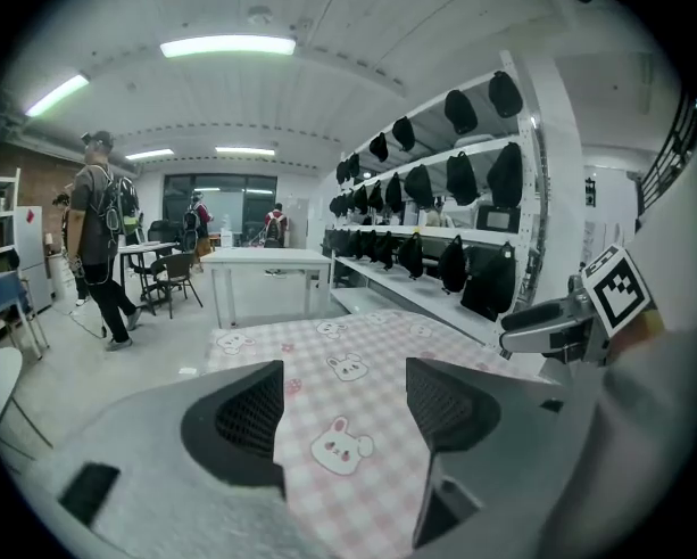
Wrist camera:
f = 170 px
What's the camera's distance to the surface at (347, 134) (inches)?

100.8 in.

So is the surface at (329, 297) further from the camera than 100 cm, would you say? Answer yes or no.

Yes.

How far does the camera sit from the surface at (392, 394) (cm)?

28.5 cm.

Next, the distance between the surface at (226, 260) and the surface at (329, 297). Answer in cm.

159.8 cm.

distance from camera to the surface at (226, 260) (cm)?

85.8 cm.

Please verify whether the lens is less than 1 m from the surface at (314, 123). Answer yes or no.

No.

